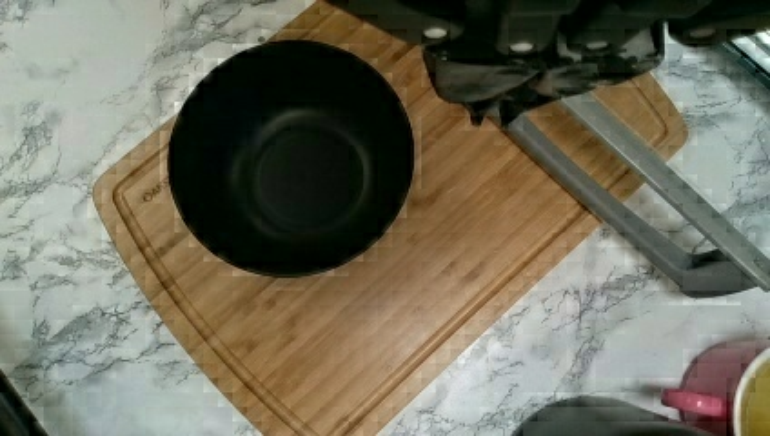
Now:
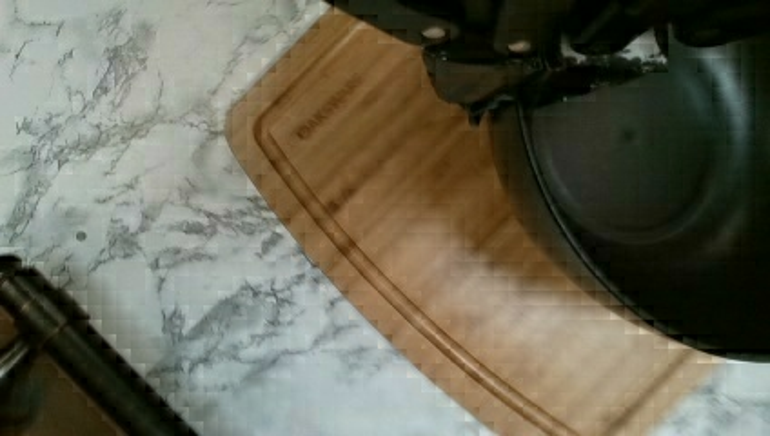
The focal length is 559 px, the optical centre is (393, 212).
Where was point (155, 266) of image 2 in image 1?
[34, 287]
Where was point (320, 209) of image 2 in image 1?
[152, 253]
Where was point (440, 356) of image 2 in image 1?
[226, 370]
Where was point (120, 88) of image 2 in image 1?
[30, 156]
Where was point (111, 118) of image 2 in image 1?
[20, 177]
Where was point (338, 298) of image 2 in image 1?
[162, 322]
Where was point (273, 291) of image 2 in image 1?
[116, 313]
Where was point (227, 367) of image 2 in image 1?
[75, 367]
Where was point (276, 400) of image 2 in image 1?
[107, 396]
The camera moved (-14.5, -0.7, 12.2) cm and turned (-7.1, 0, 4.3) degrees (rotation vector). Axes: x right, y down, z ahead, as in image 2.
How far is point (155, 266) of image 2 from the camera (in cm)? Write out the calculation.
Same point in image 1: (34, 287)
Lens distortion: small
With the camera's turn undone = (34, 287) rotated by (7.1, 0, -4.3) degrees = (42, 244)
Disparity in x = 42 - 155 = -113 px
Pixels from centre = 42 - 393 = -351 px
Depth = (focal length · move right - pixels from centre · move ahead) / disparity = (559 · (-14.5) - (-351) · 12.2) / (-113) = (-8105.5 - (-4282.2)) / (-113) = -3823.3 / (-113) = 33.8 cm
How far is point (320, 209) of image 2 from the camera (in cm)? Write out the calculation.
Same point in image 1: (152, 253)
Lens distortion: small
With the camera's turn undone = (152, 253) rotated by (7.1, 0, -4.3) degrees = (154, 202)
Disparity in x = 154 - 320 = -166 px
Pixels from centre = 154 - 393 = -239 px
Depth = (focal length · move right - pixels from centre · move ahead) / disparity = (559 · (-14.5) - (-239) · 12.2) / (-166) = (-8105.5 - (-2915.8)) / (-166) = -5189.7 / (-166) = 31.3 cm
